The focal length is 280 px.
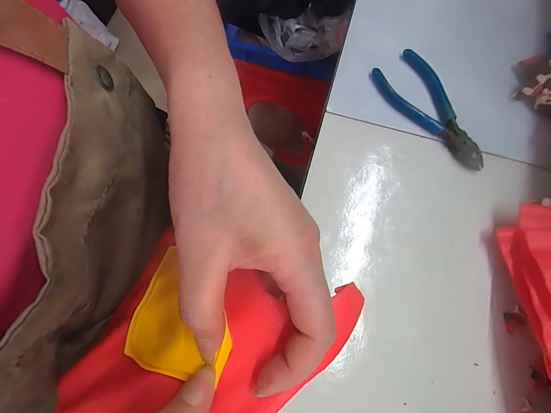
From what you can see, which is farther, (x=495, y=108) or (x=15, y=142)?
(x=495, y=108)

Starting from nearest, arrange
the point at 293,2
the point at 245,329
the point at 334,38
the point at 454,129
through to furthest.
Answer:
the point at 245,329
the point at 454,129
the point at 334,38
the point at 293,2

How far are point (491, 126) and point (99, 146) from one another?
0.319m

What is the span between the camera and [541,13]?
29.5 centimetres

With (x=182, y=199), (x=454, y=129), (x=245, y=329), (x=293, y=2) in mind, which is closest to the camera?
(x=182, y=199)

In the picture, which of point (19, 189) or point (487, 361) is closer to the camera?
point (19, 189)

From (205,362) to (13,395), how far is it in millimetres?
102

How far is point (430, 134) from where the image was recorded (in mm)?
259

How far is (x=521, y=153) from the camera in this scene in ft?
0.840

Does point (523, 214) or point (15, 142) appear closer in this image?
point (15, 142)

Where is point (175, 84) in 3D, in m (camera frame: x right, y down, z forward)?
(-0.048, -0.059, 0.137)

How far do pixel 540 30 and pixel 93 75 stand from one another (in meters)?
0.410

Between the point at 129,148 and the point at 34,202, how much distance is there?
0.193 ft

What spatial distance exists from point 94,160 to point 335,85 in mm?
218

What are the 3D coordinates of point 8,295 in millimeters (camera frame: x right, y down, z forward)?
(-129, 43, 137)

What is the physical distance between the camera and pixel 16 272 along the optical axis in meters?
0.139

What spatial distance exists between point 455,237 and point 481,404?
122mm

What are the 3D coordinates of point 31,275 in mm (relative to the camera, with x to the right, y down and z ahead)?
(-123, 35, 144)

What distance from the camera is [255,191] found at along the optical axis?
0.125 m

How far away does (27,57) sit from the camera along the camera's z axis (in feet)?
0.403

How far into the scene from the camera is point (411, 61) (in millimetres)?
273

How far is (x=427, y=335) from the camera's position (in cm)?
22.0

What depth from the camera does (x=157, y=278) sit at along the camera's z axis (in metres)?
0.183
